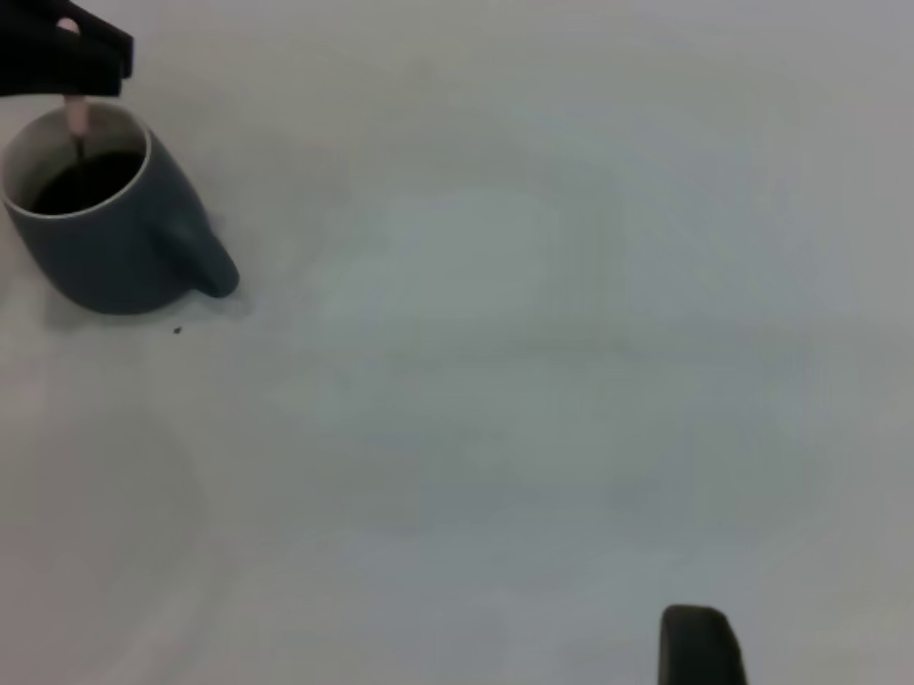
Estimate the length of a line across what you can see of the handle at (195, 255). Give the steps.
Real size ≈ 2.5 cm
Edges: (179, 272), (215, 236)
Size in the image = √((215 − 179)² + (272 − 236)²) = 51 px
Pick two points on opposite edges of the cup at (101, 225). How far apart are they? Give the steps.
Real size ≈ 8.0 cm
Edges: (39, 263), (184, 176)
Size in the image = √((184 − 39)² + (263 − 176)²) = 169 px
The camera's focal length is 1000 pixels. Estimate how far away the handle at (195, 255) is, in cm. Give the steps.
Distance from the camera = focal length × real size ÷ size in the image = 1000 × 2.5 ÷ 51 = 49.0 cm
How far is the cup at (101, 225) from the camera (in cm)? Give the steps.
Distance from the camera = focal length × real size ÷ size in the image = 1000 × 8.0 ÷ 169 = 47.3 cm
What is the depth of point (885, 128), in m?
0.566
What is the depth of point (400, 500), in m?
0.465
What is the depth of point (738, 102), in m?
0.579
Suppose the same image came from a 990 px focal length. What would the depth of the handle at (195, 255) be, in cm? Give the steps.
Distance from the camera = focal length × real size ÷ size in the image = 990 × 2.5 ÷ 51 = 48.5 cm
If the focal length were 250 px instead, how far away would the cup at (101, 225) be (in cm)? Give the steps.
Distance from the camera = focal length × real size ÷ size in the image = 250 × 8.0 ÷ 169 = 11.8 cm
